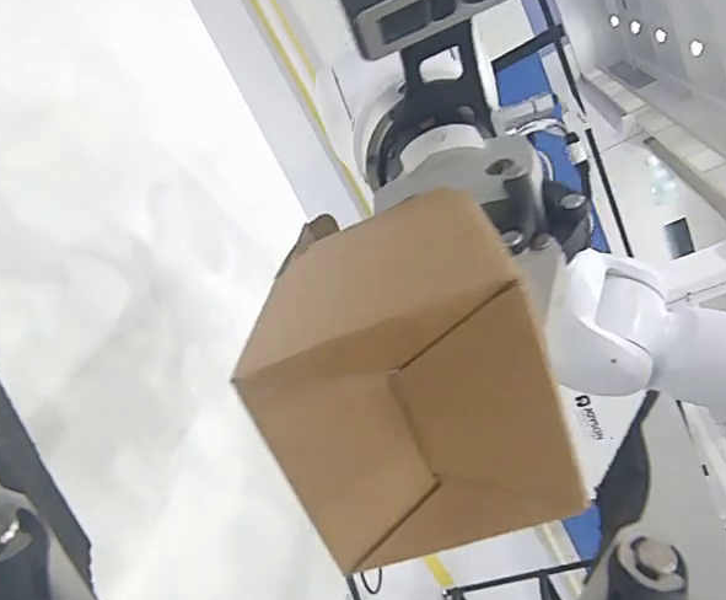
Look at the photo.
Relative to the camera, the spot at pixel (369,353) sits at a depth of 0.15 m.
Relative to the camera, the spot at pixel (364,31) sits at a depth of 0.21 m.
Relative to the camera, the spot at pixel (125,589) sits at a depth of 0.29 m.
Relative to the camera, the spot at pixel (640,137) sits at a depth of 6.34 m.
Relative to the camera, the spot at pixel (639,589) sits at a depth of 0.08 m.
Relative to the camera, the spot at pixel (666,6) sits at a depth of 6.29 m.
